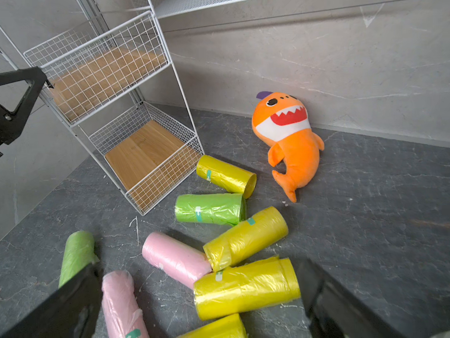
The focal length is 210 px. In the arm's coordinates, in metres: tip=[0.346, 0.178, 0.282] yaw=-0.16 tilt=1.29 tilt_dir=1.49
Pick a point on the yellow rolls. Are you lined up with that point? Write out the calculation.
Yellow rolls: pixel (247, 288)
Going straight down, the gripper lands: below the image
Error right in the image: about -0.002 m
Error up in the image: about 0.053 m
Image right, in the arm's axes = (cos(yaw), sin(yaw)) = (cos(-0.16), sin(-0.16)) = (0.987, -0.159)
Image up, in the arm's axes = (-sin(yaw), cos(yaw)) = (0.159, 0.987)
Move = error right * image right + error up * image up = -0.002 * (0.987, -0.159) + 0.053 * (0.159, 0.987) = (0.006, 0.053) m
Target = tip + move = (0.346, 0.178) + (0.006, 0.053) = (0.352, 0.231) m
Length of the move = sqrt(0.006^2 + 0.053^2) = 0.053 m
Lined up (within 0.02 m)? 0.053 >= 0.02, so no
